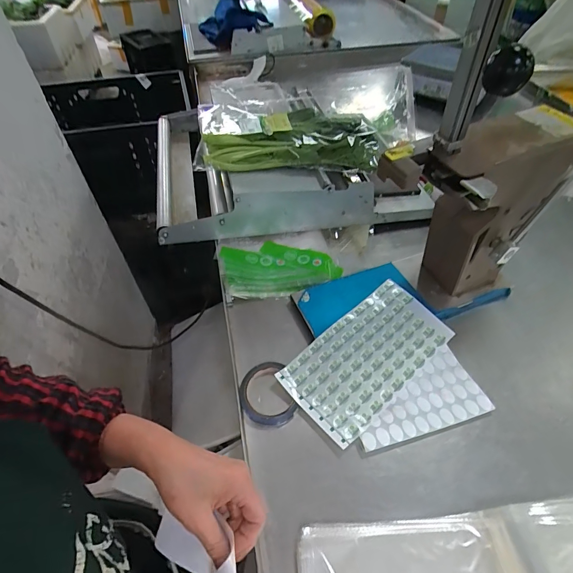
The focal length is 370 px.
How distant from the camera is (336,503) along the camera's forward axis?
45.9 centimetres

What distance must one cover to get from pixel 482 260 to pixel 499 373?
181 mm

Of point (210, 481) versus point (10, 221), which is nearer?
point (210, 481)

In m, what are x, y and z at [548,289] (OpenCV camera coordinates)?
(0.488, 0.006, 0.679)

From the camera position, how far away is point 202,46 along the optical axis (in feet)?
3.470

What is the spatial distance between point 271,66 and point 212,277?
68.7 centimetres

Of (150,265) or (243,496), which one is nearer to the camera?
(243,496)

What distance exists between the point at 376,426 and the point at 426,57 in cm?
128.7

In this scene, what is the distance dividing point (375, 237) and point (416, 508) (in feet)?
1.584

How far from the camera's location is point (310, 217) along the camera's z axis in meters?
0.696

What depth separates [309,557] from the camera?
15.85 inches

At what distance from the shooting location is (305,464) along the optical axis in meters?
0.489

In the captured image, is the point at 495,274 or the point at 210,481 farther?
the point at 495,274

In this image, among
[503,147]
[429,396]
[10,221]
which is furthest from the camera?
[10,221]

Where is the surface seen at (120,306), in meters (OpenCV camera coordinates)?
(-0.454, 0.056, 0.999)

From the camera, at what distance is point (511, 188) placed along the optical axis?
1.586ft

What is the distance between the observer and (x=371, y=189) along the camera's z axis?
2.287ft

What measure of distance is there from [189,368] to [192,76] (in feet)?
2.950

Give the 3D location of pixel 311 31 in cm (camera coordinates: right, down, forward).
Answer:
(8.5, -88.5, 126.8)

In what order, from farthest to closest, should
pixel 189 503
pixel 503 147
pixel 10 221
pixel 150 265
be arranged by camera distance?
pixel 150 265
pixel 10 221
pixel 503 147
pixel 189 503

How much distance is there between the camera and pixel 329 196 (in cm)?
67.6

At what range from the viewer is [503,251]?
551mm

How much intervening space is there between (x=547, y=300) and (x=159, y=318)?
1111 mm
